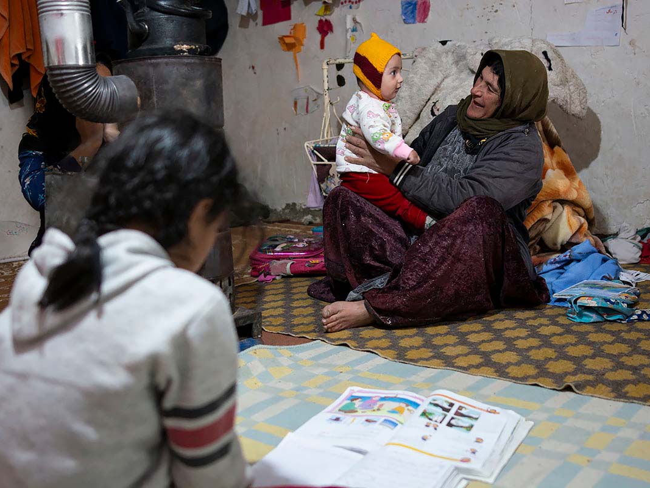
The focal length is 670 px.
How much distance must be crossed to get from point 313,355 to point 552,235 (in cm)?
162

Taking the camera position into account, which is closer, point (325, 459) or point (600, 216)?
point (325, 459)

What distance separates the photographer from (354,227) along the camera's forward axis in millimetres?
2629

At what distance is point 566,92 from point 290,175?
92.9 inches

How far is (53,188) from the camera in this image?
2.22 m

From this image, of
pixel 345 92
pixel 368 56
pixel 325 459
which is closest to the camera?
pixel 325 459

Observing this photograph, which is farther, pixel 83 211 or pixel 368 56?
pixel 368 56

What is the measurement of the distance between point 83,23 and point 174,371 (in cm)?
173

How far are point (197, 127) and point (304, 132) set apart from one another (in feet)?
13.5

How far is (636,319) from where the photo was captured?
2.39 meters

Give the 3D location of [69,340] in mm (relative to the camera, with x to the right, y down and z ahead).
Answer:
(-304, 114, 795)

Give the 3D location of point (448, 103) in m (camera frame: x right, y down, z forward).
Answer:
(0.64, -0.73, 3.47)

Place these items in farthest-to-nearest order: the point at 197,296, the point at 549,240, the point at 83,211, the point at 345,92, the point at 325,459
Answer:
the point at 345,92
the point at 549,240
the point at 325,459
the point at 83,211
the point at 197,296

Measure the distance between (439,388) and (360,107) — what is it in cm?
120

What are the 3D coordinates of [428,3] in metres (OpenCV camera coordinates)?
(0.63, -1.46, 4.07)

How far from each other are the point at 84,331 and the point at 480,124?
2.16 metres

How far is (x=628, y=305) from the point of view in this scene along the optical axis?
8.31 ft

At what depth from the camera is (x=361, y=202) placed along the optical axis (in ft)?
8.64

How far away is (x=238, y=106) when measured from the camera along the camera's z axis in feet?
17.8

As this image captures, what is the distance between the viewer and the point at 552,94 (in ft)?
10.8

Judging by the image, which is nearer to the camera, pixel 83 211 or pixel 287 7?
pixel 83 211

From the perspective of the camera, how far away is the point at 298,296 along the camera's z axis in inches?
118

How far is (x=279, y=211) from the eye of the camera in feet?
17.4
